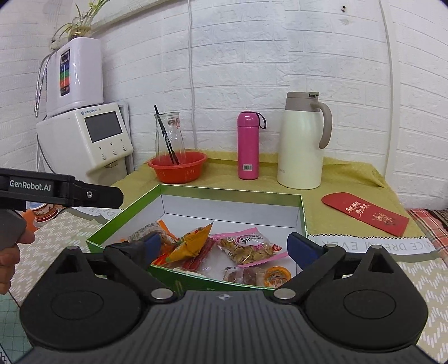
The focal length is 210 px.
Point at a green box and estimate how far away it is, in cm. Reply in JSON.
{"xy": [185, 207], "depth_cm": 41.5}
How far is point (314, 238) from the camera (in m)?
0.332
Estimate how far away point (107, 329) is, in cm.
3.6
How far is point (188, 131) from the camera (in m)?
0.716
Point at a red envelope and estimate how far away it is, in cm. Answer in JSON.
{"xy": [357, 207], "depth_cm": 41.2}
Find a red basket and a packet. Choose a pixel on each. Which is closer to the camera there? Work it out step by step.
Red basket: at (187, 172), depth ≈ 59.3 cm
Packet: at (246, 247), depth ≈ 27.6 cm
Depths: 27.6 < 59.3
Answer: packet
